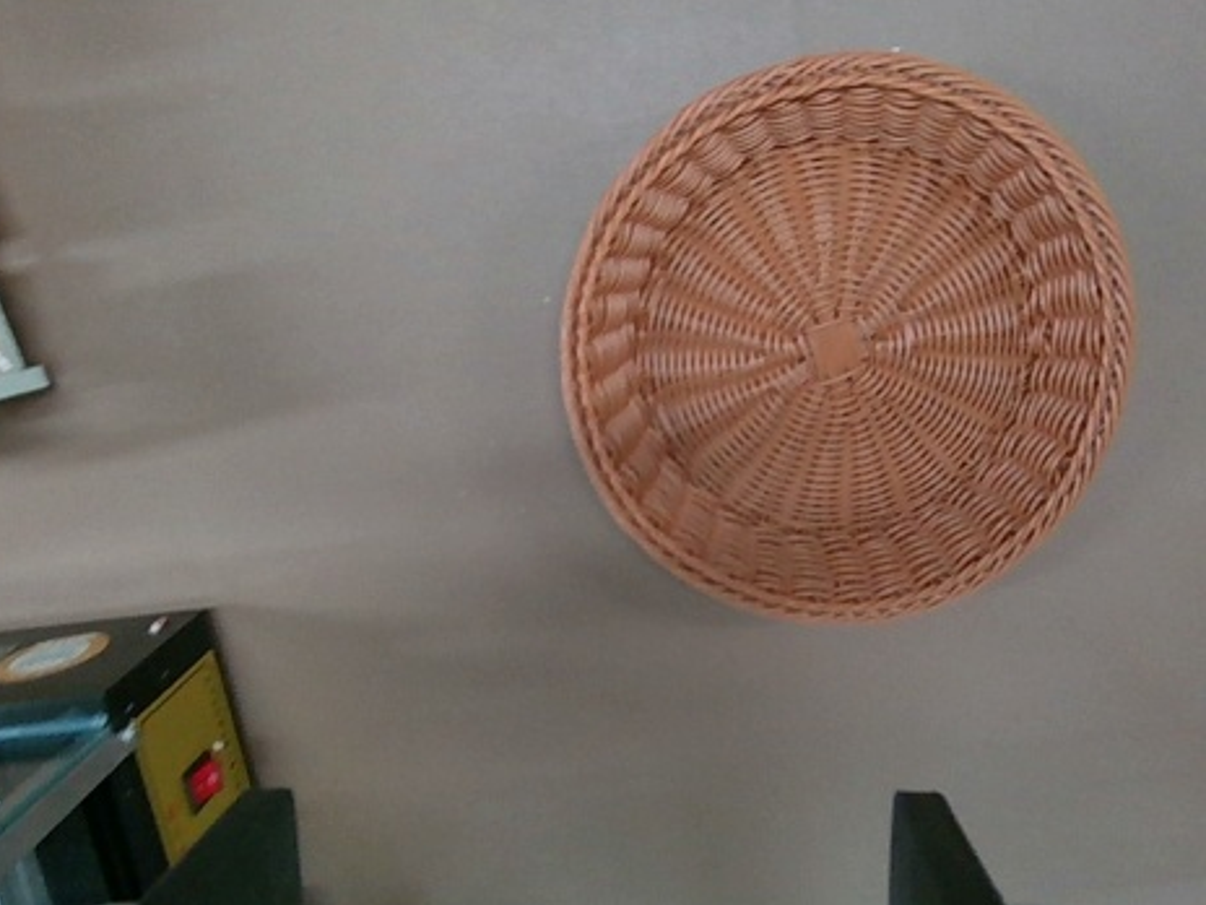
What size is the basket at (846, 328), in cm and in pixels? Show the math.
Real size ≈ 28.9 cm
Edge pixels: (562, 336), (1131, 336)
Apparent size = 1131 - 562 = 569 px
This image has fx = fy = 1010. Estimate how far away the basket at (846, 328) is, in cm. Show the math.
Distance from the camera = focal length · real size / apparent size = 1010 · 28.9 / 569 = 51.3 cm
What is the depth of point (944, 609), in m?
0.613
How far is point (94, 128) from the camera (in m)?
0.551
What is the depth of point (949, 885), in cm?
11.9
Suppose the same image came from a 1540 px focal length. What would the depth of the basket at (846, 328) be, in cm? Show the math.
Distance from the camera = focal length · real size / apparent size = 1540 · 28.9 / 569 = 78.2 cm
